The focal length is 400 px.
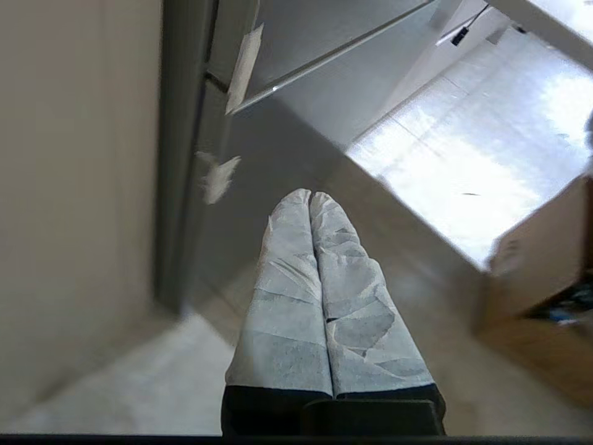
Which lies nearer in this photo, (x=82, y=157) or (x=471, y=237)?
(x=82, y=157)

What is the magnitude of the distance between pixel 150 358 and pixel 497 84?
2054 mm

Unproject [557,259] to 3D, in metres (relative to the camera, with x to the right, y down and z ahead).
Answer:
(0.847, 0.122, 1.344)

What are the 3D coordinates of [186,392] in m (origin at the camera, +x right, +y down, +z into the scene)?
(-0.278, 0.430, 0.997)

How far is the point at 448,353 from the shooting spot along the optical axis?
139.2 cm

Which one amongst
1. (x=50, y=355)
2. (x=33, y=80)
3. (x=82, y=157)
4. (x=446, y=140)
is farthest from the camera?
(x=446, y=140)

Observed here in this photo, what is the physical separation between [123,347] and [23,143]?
0.76 meters

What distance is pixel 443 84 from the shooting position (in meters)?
1.97

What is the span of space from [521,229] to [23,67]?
1669 mm

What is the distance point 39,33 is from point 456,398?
1.44 m

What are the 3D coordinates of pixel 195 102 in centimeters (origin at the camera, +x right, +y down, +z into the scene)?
(-13.5, -16.1, 53.1)

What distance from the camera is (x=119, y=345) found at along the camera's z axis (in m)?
1.03

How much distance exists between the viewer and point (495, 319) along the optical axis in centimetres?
140.8

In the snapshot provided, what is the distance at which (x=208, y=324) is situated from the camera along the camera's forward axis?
114.4cm

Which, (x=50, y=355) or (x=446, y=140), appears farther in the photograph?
(x=446, y=140)

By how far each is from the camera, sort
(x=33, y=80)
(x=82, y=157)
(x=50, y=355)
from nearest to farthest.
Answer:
(x=33, y=80) → (x=82, y=157) → (x=50, y=355)

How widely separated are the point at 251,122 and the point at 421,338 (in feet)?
3.54

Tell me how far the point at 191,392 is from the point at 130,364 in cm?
17.6

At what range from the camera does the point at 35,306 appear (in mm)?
657

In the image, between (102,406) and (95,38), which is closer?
(95,38)

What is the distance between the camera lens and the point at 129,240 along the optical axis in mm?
772

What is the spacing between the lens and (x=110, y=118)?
50.3cm

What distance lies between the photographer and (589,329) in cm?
139.0
